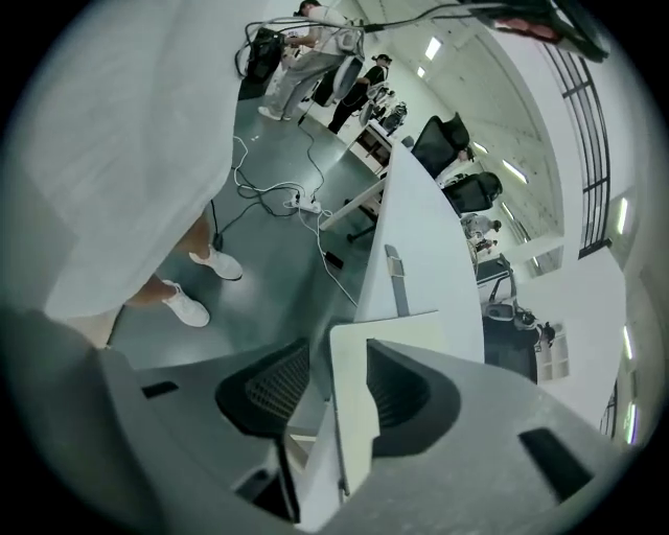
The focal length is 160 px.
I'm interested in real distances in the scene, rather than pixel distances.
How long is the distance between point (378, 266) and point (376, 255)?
0.67 inches

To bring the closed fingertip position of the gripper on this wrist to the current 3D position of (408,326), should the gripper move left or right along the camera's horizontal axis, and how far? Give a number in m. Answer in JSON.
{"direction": "right", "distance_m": 0.092}

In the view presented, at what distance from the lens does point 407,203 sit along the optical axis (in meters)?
0.312

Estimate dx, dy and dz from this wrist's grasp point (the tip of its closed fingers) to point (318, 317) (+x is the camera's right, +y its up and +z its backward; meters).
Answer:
(-0.097, -0.274, -0.802)

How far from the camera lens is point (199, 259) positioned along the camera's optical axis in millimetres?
589

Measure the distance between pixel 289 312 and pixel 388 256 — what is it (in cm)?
75.8

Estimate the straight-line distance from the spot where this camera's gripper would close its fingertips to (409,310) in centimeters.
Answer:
12.3

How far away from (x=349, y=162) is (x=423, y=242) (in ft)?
6.475

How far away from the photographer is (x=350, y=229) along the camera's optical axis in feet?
4.401

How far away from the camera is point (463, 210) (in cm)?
121.6

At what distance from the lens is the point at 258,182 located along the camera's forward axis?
0.959 metres

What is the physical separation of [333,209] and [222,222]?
854 mm

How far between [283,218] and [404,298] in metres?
0.968

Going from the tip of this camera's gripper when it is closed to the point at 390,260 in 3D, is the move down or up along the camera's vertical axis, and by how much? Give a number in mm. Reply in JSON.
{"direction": "up", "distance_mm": 55}

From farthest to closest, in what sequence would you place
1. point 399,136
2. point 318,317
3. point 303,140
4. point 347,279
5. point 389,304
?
point 399,136
point 303,140
point 347,279
point 318,317
point 389,304

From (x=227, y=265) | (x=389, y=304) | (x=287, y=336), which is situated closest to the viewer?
(x=389, y=304)

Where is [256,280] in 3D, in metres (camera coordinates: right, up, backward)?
(-0.416, -0.094, -0.774)

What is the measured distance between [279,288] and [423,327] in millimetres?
776

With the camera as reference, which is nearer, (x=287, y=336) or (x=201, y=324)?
(x=201, y=324)

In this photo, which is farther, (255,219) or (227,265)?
(255,219)

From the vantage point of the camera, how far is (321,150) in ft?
5.115

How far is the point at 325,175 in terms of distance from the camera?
1.417 m

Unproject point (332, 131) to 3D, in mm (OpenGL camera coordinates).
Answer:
(-44, 2055, -2032)

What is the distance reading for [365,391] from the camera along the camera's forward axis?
117 millimetres

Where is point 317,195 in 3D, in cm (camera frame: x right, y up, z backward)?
(-15.2, 55.1, -123.4)

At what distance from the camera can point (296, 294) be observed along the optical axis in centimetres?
87.7
